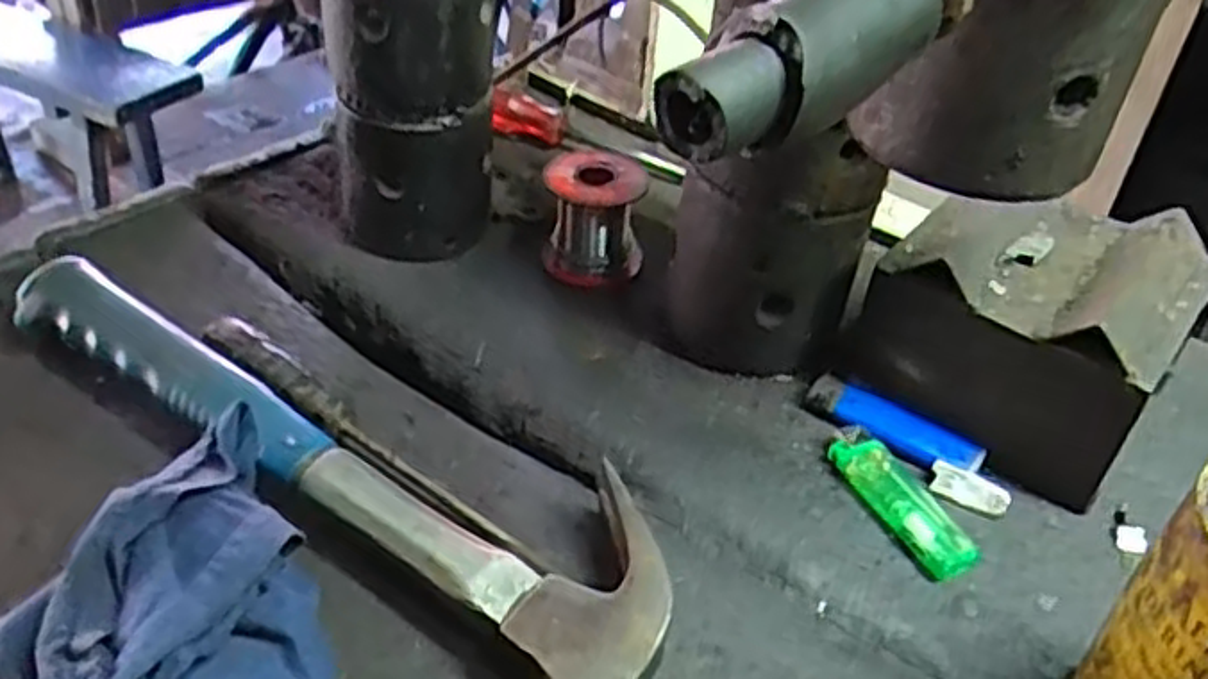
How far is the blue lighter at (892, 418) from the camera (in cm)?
46.6
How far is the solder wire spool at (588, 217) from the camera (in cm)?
55.3
